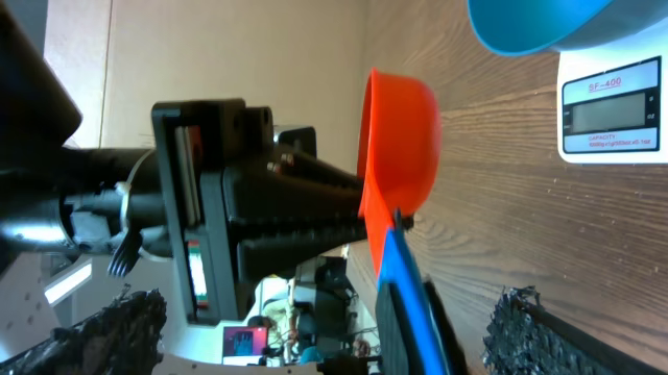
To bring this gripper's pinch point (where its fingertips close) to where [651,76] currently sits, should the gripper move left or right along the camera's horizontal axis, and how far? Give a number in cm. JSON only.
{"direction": "right", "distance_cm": 19.3}

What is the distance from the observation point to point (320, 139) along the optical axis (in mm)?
951

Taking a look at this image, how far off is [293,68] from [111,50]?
17.62 inches

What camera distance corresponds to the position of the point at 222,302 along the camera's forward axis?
0.142 metres

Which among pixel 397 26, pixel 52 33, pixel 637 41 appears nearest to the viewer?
pixel 637 41

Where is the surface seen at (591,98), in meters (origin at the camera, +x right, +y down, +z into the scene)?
(0.186, -0.063, 0.241)

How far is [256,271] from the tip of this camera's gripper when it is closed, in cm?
5.2

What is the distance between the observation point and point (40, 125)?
0.451ft

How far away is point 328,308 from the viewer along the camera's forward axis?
2649mm

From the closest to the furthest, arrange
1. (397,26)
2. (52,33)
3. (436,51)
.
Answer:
(436,51) → (397,26) → (52,33)

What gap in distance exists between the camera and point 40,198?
0.489 ft

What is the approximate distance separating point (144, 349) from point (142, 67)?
3.051ft

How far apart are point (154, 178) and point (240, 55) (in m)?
0.820

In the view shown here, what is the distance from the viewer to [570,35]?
0.547 ft

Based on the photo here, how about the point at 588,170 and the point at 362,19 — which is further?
the point at 362,19

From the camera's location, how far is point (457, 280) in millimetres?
426

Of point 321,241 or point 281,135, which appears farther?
point 281,135

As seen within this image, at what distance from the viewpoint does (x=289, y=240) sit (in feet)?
0.447

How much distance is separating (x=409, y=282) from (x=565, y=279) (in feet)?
0.909

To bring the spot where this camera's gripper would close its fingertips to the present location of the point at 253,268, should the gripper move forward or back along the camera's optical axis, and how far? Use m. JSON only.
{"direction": "forward", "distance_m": 0.042}

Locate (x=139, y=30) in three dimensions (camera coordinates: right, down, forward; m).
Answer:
(-0.470, -0.380, 0.824)

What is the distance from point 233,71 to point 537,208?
789mm

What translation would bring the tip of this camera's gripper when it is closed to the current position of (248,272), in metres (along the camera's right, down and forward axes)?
(-0.033, 0.000, 0.042)

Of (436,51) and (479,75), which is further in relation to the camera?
(436,51)

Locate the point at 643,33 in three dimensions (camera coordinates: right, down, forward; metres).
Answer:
(0.191, -0.093, 0.206)

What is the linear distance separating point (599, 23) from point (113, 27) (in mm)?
977

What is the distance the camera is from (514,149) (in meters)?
0.343
